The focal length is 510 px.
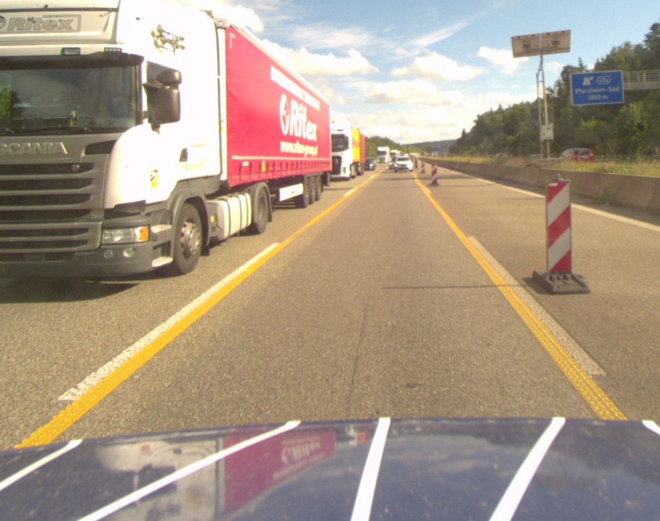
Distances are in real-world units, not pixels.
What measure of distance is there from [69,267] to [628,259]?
24.7ft

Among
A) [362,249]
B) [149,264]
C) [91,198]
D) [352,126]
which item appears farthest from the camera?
[352,126]

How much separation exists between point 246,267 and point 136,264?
7.72 ft

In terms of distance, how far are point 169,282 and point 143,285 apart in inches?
26.4

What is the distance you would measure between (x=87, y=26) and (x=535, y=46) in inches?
885

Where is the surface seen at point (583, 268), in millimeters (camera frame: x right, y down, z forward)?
(3643, 125, 7178)

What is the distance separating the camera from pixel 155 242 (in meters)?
6.51

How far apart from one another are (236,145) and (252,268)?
2.24m

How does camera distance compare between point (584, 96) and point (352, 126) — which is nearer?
point (352, 126)

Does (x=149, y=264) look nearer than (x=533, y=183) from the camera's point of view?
Yes

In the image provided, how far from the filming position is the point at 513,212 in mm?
13841

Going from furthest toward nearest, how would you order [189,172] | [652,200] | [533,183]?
[533,183] > [652,200] > [189,172]

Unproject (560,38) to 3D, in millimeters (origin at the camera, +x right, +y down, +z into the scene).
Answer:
(10921, -10372, 21938)

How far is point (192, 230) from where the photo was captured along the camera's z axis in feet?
25.0

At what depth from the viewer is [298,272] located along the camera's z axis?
7.89m

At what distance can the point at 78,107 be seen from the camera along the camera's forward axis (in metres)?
7.92

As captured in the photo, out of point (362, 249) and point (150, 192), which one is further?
point (362, 249)

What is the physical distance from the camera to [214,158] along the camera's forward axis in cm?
813

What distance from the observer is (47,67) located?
5.72 m

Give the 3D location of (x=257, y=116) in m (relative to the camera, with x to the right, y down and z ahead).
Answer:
(-1.45, -2.91, 10.28)

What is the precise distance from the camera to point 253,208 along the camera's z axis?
34.1ft

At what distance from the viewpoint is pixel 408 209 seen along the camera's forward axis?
1569 cm

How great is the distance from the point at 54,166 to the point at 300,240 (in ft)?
18.0
